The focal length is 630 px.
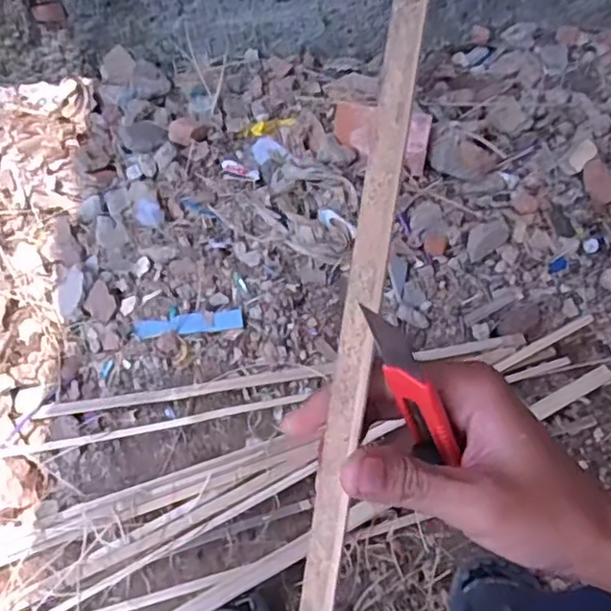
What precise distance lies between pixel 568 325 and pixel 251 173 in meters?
0.670

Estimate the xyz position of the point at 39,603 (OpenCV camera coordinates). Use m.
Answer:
(-0.364, 0.409, 0.846)

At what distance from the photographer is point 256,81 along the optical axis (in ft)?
4.812

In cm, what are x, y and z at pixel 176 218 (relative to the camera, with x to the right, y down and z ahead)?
(-25.0, -16.8, 121.1)

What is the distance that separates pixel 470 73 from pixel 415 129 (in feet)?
1.251

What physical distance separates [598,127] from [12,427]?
1300mm

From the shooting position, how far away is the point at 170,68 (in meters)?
1.509

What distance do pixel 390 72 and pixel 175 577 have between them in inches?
32.16

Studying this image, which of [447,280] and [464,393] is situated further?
[447,280]

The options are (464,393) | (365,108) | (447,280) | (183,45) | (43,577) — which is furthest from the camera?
(183,45)

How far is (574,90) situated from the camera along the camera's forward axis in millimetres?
1445

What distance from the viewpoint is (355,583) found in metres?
0.869

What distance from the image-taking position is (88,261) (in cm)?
116.7

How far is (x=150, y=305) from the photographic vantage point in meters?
1.148

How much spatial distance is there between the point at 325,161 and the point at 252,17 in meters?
0.466

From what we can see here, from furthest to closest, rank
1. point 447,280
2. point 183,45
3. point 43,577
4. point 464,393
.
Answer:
point 183,45 → point 447,280 → point 43,577 → point 464,393

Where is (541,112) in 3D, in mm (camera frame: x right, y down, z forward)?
(520, -424, 1406)

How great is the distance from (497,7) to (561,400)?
968 millimetres

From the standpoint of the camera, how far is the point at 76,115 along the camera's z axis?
141.6 centimetres

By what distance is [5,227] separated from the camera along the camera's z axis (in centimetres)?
124.3

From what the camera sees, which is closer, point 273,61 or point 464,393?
point 464,393

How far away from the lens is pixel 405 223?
4.066 ft

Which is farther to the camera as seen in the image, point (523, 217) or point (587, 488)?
point (523, 217)
